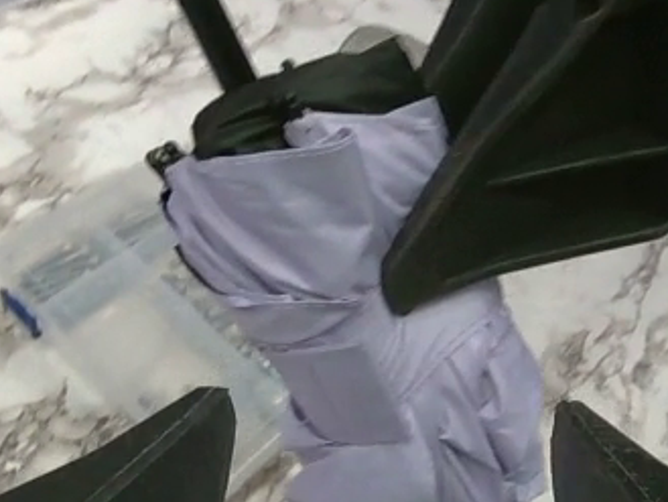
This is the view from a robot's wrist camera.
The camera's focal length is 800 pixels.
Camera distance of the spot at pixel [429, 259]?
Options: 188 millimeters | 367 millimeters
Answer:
188 millimeters
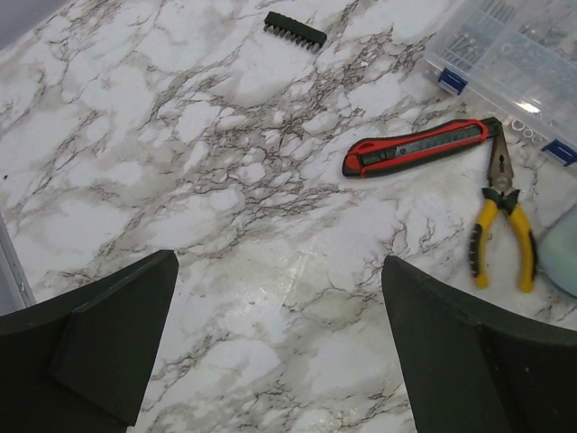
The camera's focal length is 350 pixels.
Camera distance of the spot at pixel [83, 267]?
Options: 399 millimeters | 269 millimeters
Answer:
399 millimeters
